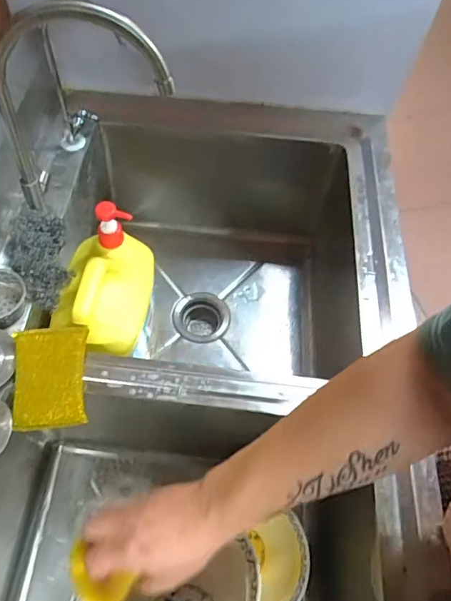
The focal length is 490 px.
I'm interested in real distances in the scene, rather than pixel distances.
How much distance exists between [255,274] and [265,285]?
0.031 meters

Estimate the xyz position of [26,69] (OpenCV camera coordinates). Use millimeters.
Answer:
(-321, -373, 755)

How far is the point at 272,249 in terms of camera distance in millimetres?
1090

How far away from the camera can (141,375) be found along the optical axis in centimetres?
60.8

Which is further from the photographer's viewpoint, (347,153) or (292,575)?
(347,153)

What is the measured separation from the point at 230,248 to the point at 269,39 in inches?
17.06

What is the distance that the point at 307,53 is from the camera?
3.375 feet

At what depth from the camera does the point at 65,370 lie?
1.909 feet

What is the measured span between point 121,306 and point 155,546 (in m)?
0.359

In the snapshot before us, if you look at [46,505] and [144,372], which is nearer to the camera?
[144,372]

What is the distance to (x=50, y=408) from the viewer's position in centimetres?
57.2

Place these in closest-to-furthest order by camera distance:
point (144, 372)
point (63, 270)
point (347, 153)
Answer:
point (144, 372), point (63, 270), point (347, 153)

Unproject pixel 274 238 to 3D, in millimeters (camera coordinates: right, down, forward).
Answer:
(106, -136, 1079)

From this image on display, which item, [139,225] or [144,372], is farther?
[139,225]

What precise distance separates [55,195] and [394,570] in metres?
0.665

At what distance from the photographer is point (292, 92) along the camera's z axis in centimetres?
118.1

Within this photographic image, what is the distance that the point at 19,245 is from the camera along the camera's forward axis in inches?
25.74

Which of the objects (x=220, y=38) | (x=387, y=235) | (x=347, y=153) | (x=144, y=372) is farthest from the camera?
(x=220, y=38)

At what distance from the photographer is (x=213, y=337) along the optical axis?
959 millimetres

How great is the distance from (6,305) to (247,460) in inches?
15.75

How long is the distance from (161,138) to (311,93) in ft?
1.597

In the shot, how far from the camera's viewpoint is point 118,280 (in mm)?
717

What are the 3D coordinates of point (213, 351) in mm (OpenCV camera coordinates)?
(-23, 96, 925)
